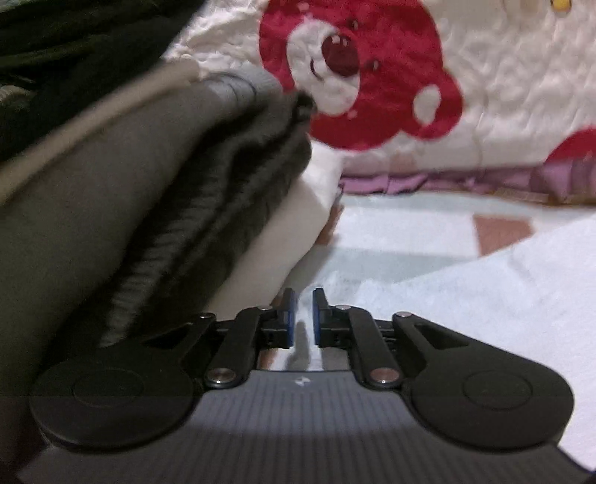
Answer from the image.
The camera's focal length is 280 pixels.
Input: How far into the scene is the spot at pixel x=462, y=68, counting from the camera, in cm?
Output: 21 cm from the camera.
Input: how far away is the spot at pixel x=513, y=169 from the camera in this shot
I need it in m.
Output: Roughly 0.24 m from the viewpoint.
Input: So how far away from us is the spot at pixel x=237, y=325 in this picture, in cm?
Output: 9 cm, roughly.
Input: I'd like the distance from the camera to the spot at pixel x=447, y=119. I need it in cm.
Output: Estimated at 25 cm.
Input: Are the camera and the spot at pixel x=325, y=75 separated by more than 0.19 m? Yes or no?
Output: yes
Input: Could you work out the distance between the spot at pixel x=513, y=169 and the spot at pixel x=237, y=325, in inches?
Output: roughly 12 in
